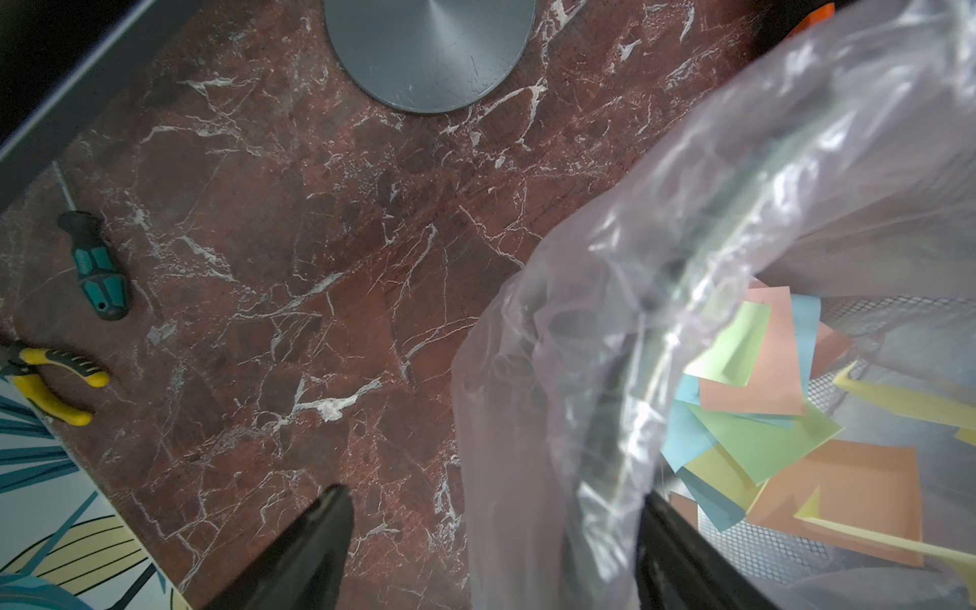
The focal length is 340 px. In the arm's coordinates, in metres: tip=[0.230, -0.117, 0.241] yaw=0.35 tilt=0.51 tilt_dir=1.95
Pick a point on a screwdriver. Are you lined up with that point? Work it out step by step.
Screwdriver: pixel (98, 270)
Going straight down, the gripper lands at: (490, 370)
Error right in the picture ≈ -0.361 m
Error up in the picture ≈ 0.088 m
Picture right, in the arm's axes = (cos(yaw), sin(yaw)) = (cos(0.35), sin(0.35)) = (0.939, 0.343)
Picture up, in the arm's axes = (-sin(yaw), cos(yaw)) = (-0.343, 0.939)
Move = error right * picture right + error up * picture up = -0.361 * (0.939, 0.343) + 0.088 * (-0.343, 0.939) = (-0.369, -0.041) m
Target = tip + move = (0.230, -0.117) + (-0.369, -0.041) = (-0.139, -0.158) m
Distance to move = sqrt((-0.369)^2 + (-0.041)^2) = 0.371 m
Lined up (within 0.02 m)? 0.371 >= 0.02, so no
